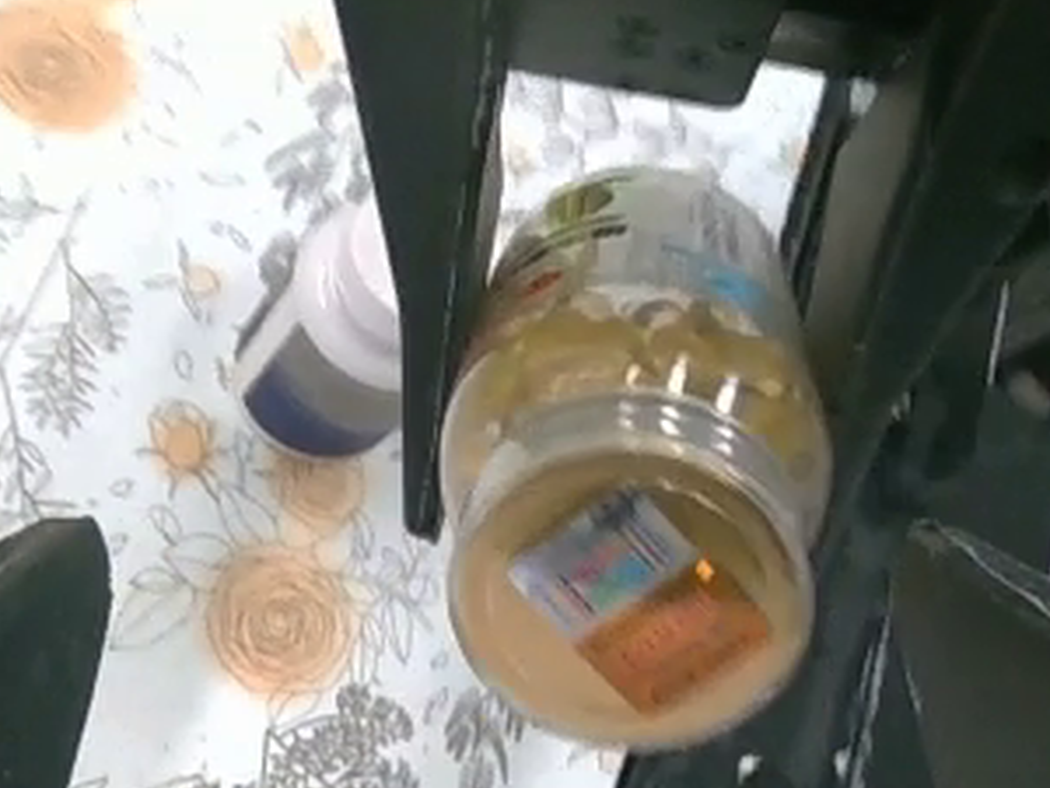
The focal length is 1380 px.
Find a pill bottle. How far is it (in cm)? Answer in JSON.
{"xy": [631, 432], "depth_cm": 14.6}
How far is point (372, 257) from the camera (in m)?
0.314
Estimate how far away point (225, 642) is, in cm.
35.7
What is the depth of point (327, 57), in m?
0.434
